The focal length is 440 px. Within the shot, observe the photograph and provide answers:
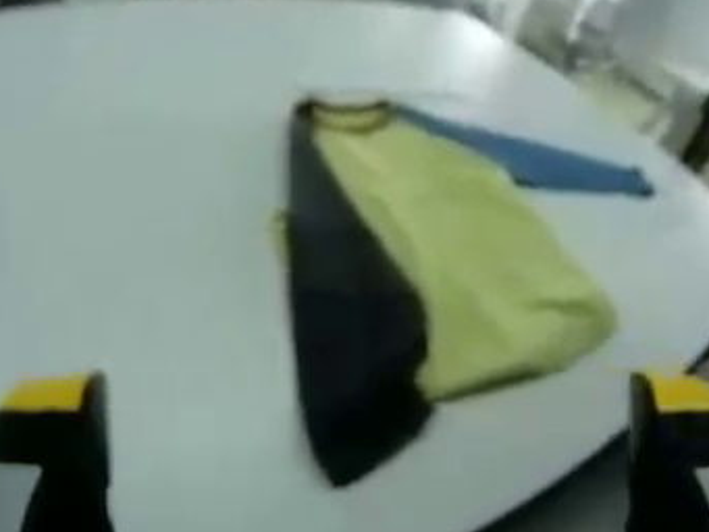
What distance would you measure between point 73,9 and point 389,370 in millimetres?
1026

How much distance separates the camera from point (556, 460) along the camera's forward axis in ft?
0.933

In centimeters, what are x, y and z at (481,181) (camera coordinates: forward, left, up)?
(49.3, -14.7, 9.5)

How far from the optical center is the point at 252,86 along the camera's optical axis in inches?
23.45

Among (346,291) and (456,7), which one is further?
(456,7)

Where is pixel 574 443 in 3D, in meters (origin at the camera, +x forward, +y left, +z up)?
(0.295, -0.167, -0.145)

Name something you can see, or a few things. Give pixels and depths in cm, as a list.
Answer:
- dark panel [348, 331]: 32.7 cm

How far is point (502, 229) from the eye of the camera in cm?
44.5

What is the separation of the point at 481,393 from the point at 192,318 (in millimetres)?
224

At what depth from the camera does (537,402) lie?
1.049 feet

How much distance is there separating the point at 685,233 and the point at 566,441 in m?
0.453

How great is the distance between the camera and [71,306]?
296 millimetres

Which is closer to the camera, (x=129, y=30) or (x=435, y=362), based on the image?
(x=435, y=362)

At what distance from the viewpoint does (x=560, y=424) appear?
306 mm

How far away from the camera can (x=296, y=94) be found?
0.599 metres

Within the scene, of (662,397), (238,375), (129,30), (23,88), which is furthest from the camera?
(129,30)

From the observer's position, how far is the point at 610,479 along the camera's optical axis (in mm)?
274

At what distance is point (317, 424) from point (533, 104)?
73.6 cm
